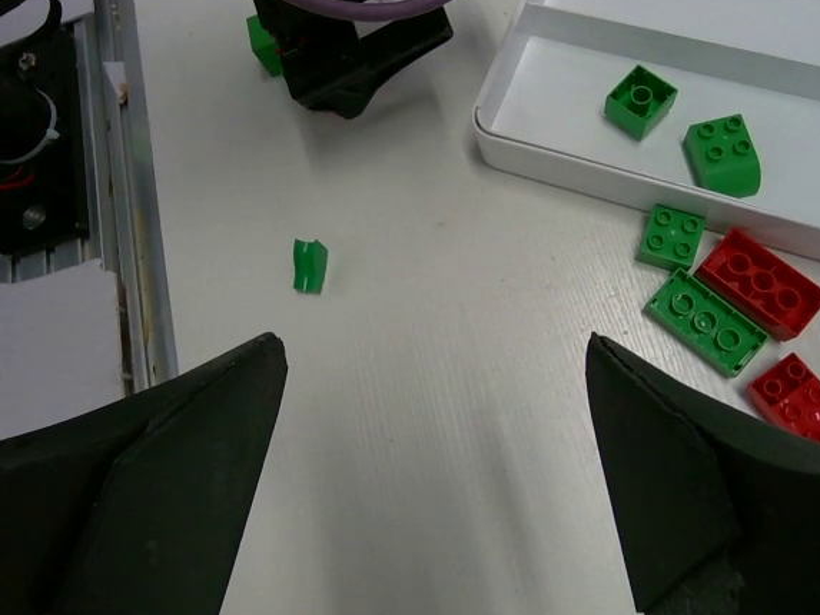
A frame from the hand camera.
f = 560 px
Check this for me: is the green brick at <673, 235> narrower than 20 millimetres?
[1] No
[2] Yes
1
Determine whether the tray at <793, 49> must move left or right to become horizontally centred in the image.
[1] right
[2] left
2
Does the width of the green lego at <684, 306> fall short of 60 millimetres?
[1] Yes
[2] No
1
